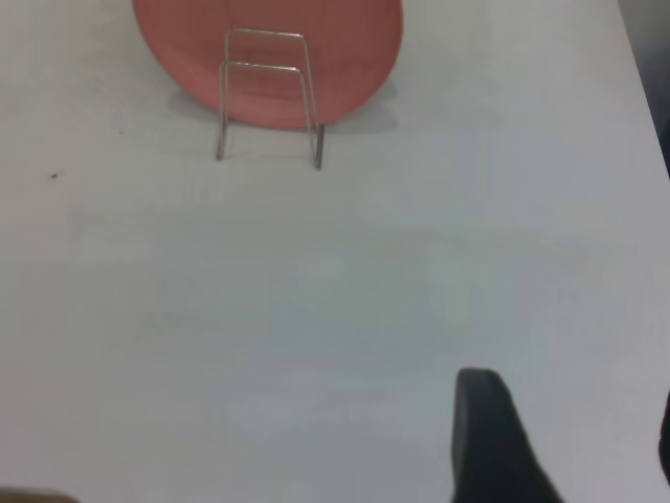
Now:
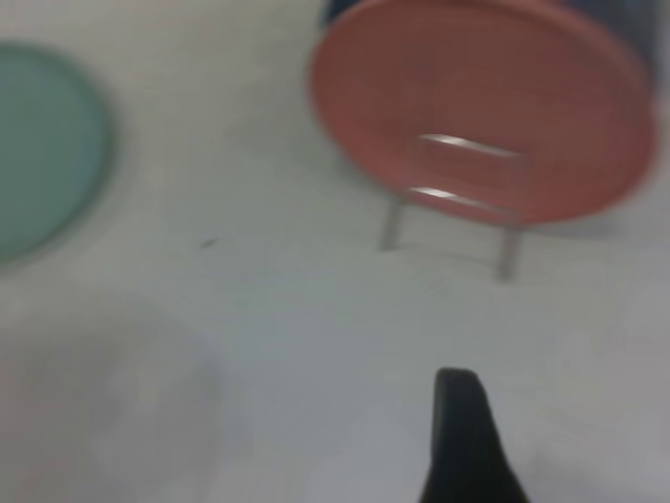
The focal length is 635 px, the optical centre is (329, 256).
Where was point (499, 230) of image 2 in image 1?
[309, 135]
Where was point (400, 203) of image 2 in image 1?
[225, 126]
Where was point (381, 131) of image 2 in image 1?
[198, 55]
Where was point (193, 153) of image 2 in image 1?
[32, 109]
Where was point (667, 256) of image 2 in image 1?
[434, 137]
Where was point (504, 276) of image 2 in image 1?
[317, 165]
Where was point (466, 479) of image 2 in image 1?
on the gripper
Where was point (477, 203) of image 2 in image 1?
[287, 113]
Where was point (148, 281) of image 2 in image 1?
out of view
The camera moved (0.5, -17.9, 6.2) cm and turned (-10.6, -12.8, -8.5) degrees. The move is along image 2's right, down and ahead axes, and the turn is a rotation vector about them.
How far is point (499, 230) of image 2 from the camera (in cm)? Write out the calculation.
Same point in image 1: (309, 135)
Lens distortion: small
Corrected for the turn = (309, 135) rotated by (10.6, 12.8, 8.5) degrees = (484, 12)
Shift in y = 12 - 230 = -218 px
Pixels from centre = 12 - 256 = -244 px
Depth = (focal length * move down - pixels from centre * move ahead) / shift = (635 * (-17.9) - (-244) * 6.2) / (-218) = (-11366.5 - (-1512.8)) / (-218) = -9853.7 / (-218) = 45.2 cm
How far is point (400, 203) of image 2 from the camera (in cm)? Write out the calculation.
Same point in image 1: (225, 126)
Lens distortion: small
Corrected for the turn = (225, 126) rotated by (10.6, 12.8, 8.5) degrees = (396, -5)
Shift in y = -5 - 203 = -208 px
Pixels from centre = -5 - 256 = -261 px
Depth = (focal length * move down - pixels from centre * move ahead) / shift = (635 * (-17.9) - (-261) * 6.2) / (-208) = (-11366.5 - (-1618.2)) / (-208) = -9748.3 / (-208) = 46.9 cm
